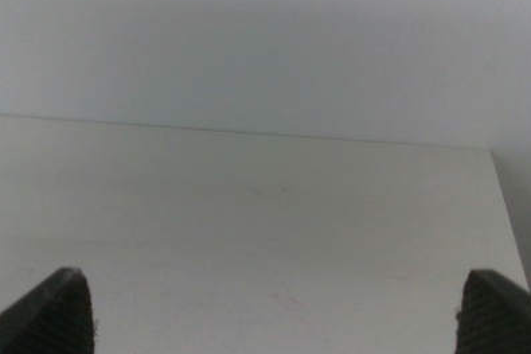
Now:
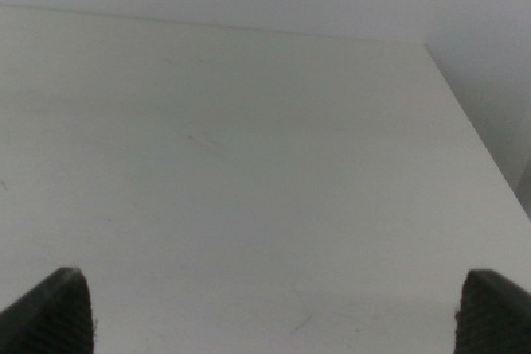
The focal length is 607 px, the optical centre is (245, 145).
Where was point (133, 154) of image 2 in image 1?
[229, 313]
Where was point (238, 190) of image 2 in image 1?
out of view
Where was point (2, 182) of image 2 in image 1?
[133, 353]
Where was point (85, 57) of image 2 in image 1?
[185, 187]
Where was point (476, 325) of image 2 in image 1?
on the gripper
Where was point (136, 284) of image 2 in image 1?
out of view
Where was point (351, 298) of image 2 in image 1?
out of view
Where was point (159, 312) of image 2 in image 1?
out of view
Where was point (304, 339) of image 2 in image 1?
out of view
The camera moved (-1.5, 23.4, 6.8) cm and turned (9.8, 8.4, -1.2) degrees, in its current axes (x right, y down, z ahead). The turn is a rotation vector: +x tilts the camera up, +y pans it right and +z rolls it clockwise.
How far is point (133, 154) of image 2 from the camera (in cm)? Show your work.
Same point in image 1: (229, 313)
Lens distortion: small
Without the rotation = (229, 313) rotated by (-9.8, -8.4, 1.2) degrees = (130, 434)
Shift in y = 434 - 154 = 280 px
Pixels from centre = 434 - 145 = 289 px
Depth = (focal length · move down - pixels from centre · move ahead) / shift = (607 · 23.4 - 289 · 6.8) / 280 = (14203.8 - 1965.2) / 280 = 12238.6 / 280 = 43.7 cm
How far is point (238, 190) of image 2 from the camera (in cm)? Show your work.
Same point in image 1: out of view, so can't triangulate
Depth ≈ 41.7 cm
